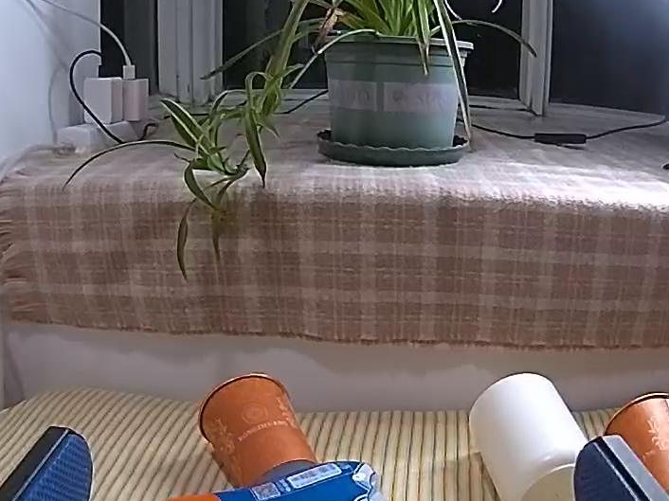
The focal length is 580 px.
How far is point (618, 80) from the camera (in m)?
1.089
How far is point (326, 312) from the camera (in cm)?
47.1
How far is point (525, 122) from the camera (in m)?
1.029
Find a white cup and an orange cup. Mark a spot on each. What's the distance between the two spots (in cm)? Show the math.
White cup: at (528, 439), depth: about 34.8 cm
Orange cup: at (249, 426), depth: about 37.7 cm
Gap across the image: about 18.1 cm
Depth gap = 37.7 - 34.8 = 2.9 cm
Total distance = sqrt(gap across the image^2 + depth gap^2) = sqrt(18.1^2 + 2.9^2) = 18.3 cm
